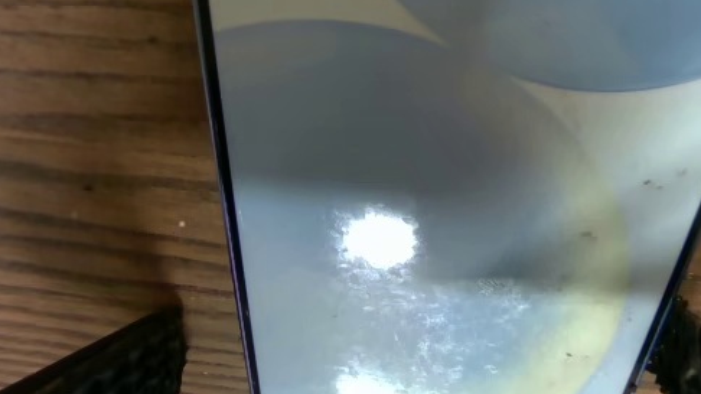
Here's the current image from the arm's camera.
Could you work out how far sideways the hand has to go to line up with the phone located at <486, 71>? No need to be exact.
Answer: 1cm to the right
